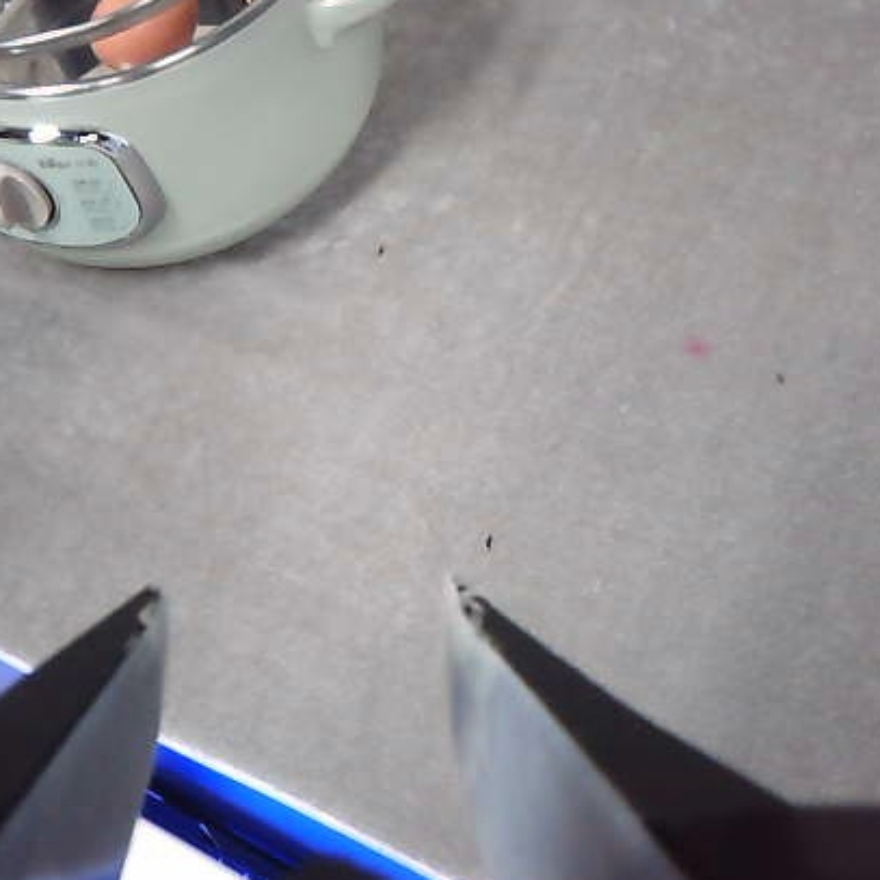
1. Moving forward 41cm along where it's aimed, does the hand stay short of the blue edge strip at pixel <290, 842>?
No.
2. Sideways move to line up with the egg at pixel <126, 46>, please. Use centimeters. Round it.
left: 9
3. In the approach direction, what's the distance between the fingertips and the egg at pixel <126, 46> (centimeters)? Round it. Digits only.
36
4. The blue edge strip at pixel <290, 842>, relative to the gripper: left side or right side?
left
